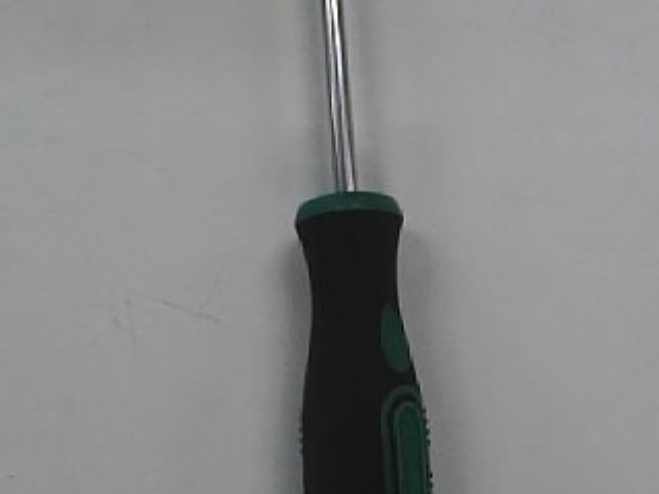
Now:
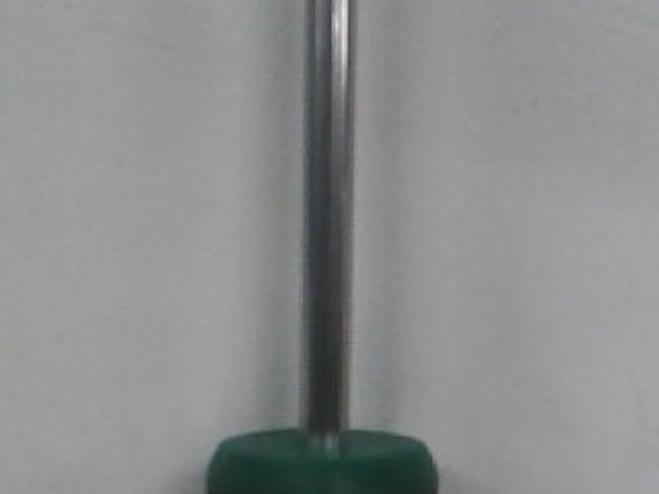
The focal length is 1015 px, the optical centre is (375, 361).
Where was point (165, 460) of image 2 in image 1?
[274, 238]
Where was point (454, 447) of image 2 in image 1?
[416, 218]
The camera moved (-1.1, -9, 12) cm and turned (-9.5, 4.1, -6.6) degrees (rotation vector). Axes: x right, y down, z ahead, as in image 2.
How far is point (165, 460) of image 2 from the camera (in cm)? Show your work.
Match in image 1: (274, 238)
Lens distortion: small
Without the rotation = (274, 238) rotated by (9.5, -4.1, 6.6) degrees = (221, 45)
Parallax in y = 45 - 460 = -415 px
Pixels from centre = 45 - 361 = -316 px
Depth = (focal length * move down - pixels from centre * move ahead) / parallax = (1015 * (-9) - (-316) * 12) / (-415) = (-9135 - (-3792)) / (-415) = -5343 / (-415) = 12.9 cm
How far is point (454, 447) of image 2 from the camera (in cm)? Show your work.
Match in image 1: (416, 218)
Lens distortion: small
Without the rotation = (416, 218) rotated by (9.5, -4.1, 6.6) degrees = (370, 43)
Parallax in y = 43 - 447 = -404 px
Pixels from centre = 43 - 361 = -318 px
Depth = (focal length * move down - pixels from centre * move ahead) / parallax = (1015 * (-9) - (-318) * 12) / (-404) = (-9135 - (-3816)) / (-404) = -5319 / (-404) = 13.2 cm
